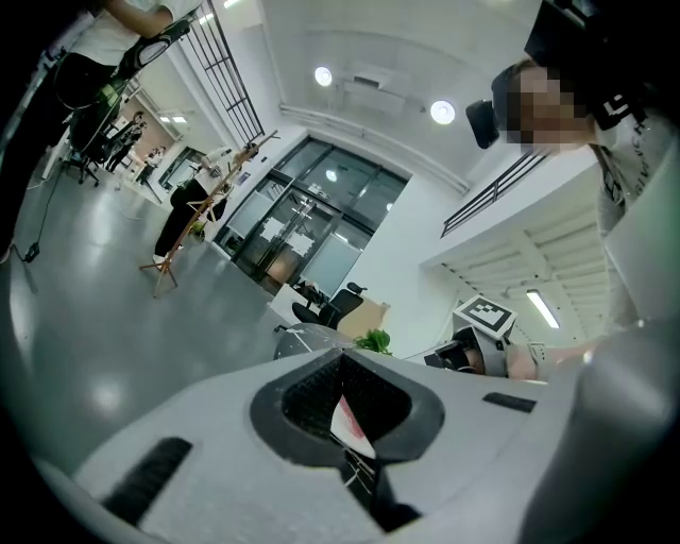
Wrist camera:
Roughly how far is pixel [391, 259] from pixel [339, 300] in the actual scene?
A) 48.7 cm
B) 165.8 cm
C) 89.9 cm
B) 165.8 cm
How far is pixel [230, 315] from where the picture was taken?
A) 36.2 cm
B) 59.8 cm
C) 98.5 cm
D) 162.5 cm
D) 162.5 cm
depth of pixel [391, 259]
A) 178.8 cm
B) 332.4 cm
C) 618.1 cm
B) 332.4 cm
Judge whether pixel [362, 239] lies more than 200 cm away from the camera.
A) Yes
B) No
A) Yes
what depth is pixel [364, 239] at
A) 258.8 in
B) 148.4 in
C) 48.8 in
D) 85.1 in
B) 148.4 in
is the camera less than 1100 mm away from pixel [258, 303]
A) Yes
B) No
B) No
